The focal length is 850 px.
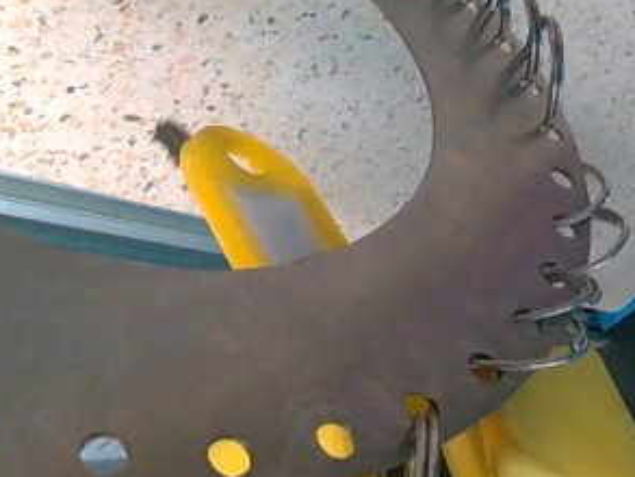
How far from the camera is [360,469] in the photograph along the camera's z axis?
9.6cm

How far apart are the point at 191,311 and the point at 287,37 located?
0.529 feet

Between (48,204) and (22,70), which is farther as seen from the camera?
(48,204)

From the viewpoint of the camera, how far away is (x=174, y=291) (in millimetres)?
111

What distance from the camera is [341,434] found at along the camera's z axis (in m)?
0.101

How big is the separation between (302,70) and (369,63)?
0.084ft

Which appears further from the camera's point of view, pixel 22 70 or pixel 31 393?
pixel 22 70

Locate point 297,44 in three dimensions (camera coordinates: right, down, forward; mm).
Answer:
(-5, -58, 258)

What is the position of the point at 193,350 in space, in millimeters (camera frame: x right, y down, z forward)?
(-15, 14, 104)

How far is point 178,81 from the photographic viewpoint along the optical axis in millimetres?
248

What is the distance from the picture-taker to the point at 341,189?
33.5 cm

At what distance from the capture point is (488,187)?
0.151m

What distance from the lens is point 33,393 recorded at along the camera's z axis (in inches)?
3.67

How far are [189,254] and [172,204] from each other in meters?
0.034

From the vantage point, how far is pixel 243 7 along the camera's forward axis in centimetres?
23.8

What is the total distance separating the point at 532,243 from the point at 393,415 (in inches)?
1.96

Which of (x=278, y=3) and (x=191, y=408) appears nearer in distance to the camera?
(x=191, y=408)
